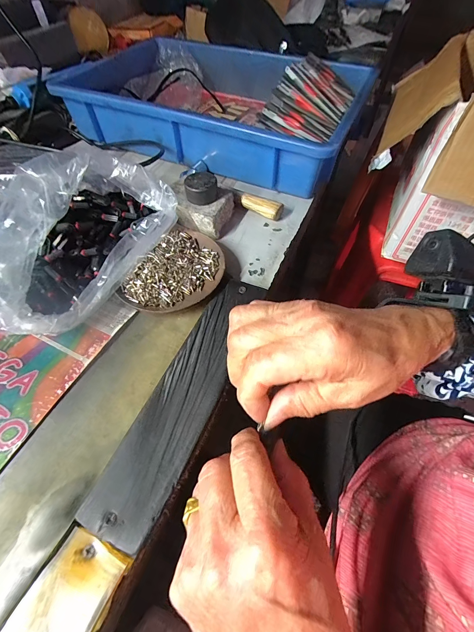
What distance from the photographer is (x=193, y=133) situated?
380mm

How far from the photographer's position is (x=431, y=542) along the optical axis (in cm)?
18.9

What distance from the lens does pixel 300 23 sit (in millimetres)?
673

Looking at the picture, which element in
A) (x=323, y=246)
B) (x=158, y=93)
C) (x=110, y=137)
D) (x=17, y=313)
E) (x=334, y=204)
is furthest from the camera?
(x=334, y=204)

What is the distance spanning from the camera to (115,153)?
467mm

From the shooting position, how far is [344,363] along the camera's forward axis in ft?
0.468

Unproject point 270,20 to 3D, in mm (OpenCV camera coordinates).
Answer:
(66, -586, 567)

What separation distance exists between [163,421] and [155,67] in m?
0.674

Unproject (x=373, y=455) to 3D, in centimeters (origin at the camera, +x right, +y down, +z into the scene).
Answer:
(14.9, 15.2, 31.2)

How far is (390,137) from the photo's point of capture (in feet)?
1.352

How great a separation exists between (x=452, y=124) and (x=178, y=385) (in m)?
0.430

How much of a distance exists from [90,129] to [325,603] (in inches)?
23.30

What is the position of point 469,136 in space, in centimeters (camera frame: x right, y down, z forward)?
(26.3, -20.3, 32.3)

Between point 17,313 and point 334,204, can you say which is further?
point 334,204

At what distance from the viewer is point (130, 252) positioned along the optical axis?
0.303 metres

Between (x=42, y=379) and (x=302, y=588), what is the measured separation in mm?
239

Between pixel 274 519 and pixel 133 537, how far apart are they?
0.365 ft

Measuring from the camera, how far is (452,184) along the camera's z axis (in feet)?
1.121

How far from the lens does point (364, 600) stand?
21.5 centimetres

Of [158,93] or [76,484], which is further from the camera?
[158,93]

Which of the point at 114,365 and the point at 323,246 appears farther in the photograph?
the point at 323,246

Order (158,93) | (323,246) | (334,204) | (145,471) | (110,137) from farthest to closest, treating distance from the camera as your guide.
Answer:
(334,204) > (323,246) > (158,93) > (110,137) > (145,471)

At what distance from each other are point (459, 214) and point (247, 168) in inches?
12.10
